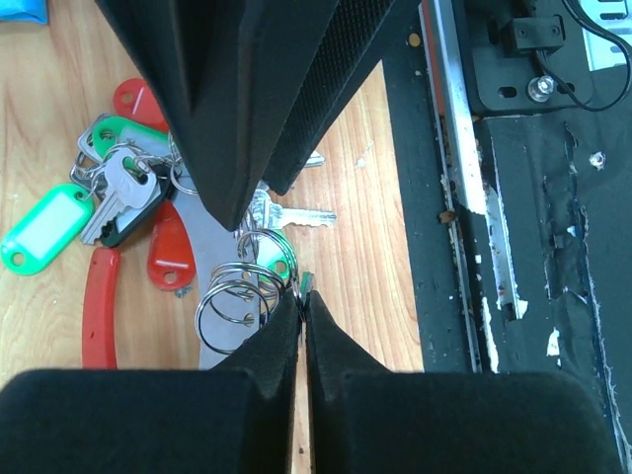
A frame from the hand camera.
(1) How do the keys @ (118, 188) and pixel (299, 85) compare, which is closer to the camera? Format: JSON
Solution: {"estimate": "pixel (299, 85)"}
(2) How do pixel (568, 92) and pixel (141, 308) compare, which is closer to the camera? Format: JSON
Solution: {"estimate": "pixel (141, 308)"}
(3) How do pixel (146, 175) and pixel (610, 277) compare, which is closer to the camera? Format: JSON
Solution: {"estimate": "pixel (146, 175)"}
